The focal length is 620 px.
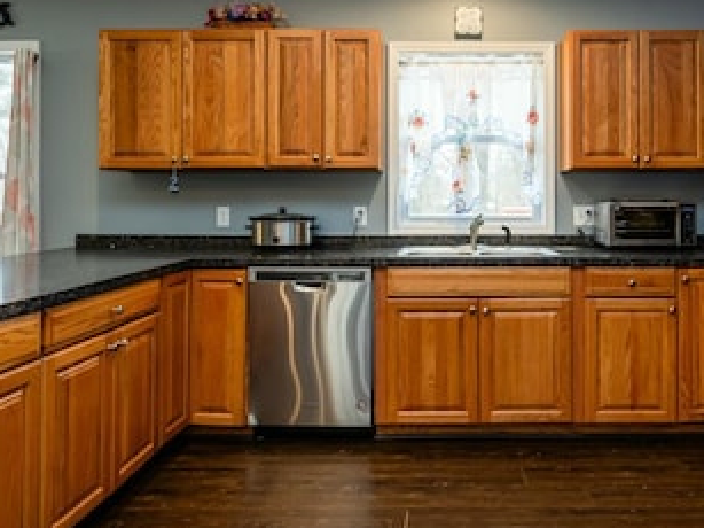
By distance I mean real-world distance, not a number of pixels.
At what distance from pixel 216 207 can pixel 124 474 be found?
5.40 feet

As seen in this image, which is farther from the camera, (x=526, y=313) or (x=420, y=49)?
(x=420, y=49)

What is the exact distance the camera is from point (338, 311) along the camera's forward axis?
10.3 ft

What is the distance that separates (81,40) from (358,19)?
1.67 metres

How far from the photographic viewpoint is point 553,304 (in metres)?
2.97

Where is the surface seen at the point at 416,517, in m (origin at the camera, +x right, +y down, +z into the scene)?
(0.26, 0.93, 2.42)

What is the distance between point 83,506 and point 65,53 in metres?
2.68

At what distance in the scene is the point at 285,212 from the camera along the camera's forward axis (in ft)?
12.2

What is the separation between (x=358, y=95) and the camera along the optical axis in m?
3.32

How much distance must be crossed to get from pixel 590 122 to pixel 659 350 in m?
1.25

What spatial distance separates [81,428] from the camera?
236 cm

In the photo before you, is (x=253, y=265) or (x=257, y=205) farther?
(x=257, y=205)

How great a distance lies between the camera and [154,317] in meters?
2.91

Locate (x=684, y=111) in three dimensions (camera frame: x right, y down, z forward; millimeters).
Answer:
(1838, -839, 3092)

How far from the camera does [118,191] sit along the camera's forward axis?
3.93 meters

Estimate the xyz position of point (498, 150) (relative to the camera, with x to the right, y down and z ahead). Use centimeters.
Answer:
(90, -70, 360)

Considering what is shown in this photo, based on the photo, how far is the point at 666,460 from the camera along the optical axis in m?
2.77

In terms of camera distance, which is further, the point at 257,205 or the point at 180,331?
the point at 257,205

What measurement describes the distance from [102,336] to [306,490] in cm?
101

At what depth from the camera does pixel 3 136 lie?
401 cm

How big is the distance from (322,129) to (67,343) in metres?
1.67
